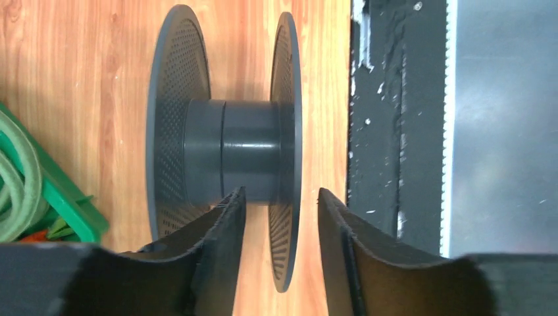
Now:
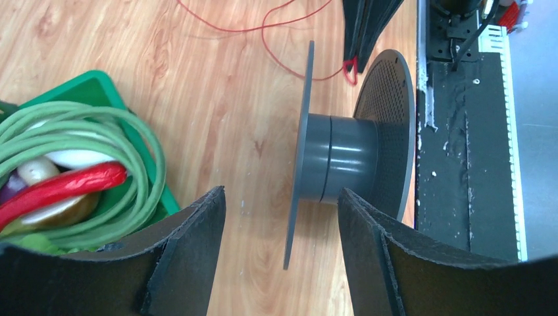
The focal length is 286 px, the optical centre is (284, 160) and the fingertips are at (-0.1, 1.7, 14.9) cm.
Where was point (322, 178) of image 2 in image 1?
[218, 178]
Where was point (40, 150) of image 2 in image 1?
out of view
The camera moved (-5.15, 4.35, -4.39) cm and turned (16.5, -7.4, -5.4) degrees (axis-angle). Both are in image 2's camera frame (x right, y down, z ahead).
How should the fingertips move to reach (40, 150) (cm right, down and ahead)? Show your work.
In image 1: out of view, so can't triangulate
Depth: about 26.7 cm
Right of the camera: about -23.1 cm
Down from the camera: about -1.0 cm
Offset = (right, down, depth) - fingertips = (-23.1, -1.0, 26.7) - (-0.1, 1.7, 14.9) = (-23.0, -2.7, 11.8) cm
Between the fingers? no
